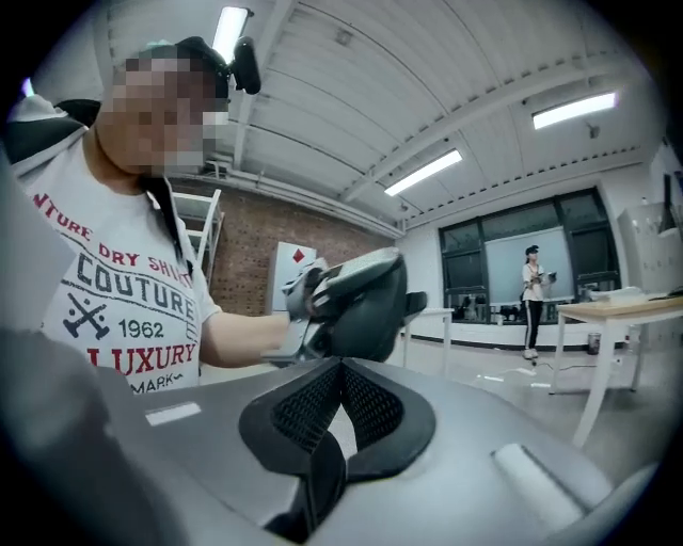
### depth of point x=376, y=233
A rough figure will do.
Its depth is about 12 feet.

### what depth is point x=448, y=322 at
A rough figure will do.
Roughly 4 feet from the viewpoint.

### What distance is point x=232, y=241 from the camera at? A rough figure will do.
Its depth is about 7 feet.

